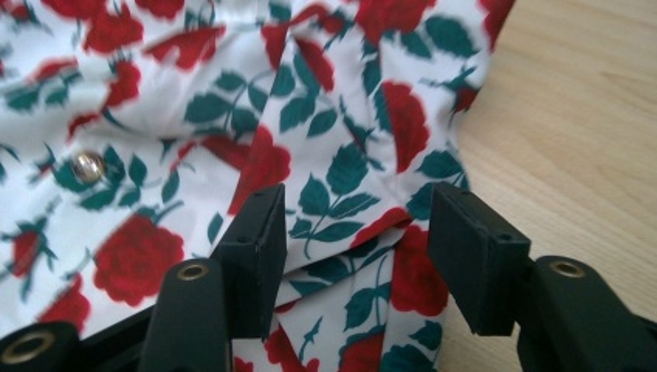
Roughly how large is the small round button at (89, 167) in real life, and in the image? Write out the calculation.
Physical size ≈ 1.4 cm
Endpoints: (72, 167), (104, 167)
Size in pixels = 104 − 72 = 32 px
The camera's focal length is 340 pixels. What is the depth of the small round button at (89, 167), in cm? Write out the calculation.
Depth = focal length × physical size / size in pixels = 340 × 1.4 / 32 = 14.9 cm
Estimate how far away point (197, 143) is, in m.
0.147
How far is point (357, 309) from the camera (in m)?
0.119
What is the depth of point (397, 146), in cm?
12.5
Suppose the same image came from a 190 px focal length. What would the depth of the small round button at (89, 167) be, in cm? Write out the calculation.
Depth = focal length × physical size / size in pixels = 190 × 1.4 / 32 = 8.3 cm
